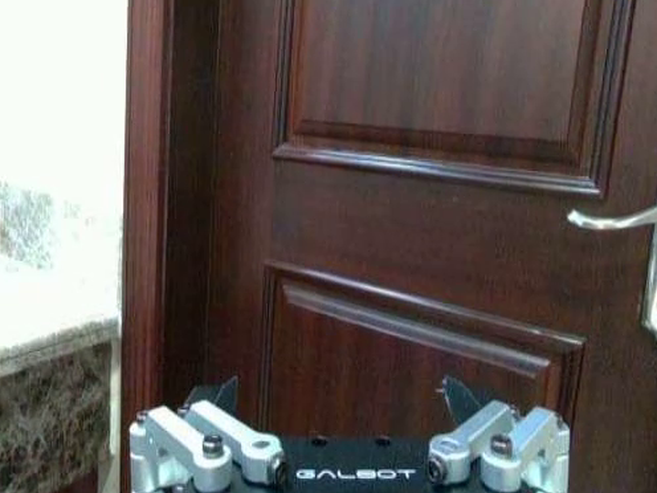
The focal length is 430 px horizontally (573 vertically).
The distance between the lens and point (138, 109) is 24.4 inches.
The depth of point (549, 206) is 19.7 inches.
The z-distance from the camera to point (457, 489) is 5.1 inches.
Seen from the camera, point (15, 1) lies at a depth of 30.5 inches.
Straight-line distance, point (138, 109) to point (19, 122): 13.3 inches.
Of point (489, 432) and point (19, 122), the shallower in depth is point (489, 432).
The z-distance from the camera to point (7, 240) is 31.3 inches.
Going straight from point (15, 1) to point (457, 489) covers 38.3 inches.
